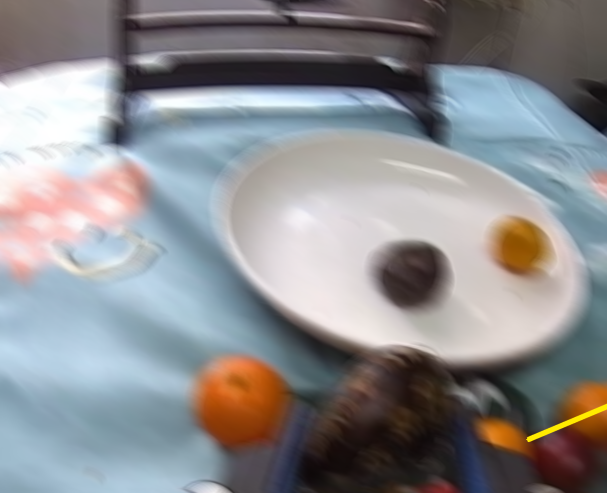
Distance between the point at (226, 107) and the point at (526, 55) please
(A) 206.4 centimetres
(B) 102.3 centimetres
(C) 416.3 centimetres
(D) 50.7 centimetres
(B)

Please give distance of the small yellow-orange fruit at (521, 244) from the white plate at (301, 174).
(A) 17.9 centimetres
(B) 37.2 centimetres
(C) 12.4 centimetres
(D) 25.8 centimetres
(A)

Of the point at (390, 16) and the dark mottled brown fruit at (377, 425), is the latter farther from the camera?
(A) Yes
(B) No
(B)

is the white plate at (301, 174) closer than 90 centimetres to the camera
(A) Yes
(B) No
(A)

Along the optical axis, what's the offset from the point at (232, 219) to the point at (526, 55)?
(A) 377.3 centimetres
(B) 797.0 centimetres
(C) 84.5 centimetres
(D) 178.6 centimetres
(C)

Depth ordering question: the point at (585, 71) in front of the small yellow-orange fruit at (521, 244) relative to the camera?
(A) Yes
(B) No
(B)

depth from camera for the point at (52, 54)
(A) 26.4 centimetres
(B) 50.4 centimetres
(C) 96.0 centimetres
(C)

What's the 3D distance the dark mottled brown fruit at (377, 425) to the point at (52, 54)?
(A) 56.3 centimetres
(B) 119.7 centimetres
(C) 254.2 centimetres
(B)

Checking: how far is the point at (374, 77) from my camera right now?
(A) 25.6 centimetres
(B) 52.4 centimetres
(B)

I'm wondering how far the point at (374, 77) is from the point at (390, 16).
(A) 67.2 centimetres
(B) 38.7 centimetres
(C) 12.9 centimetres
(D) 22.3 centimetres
(A)

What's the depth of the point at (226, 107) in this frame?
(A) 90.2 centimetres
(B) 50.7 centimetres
(B)

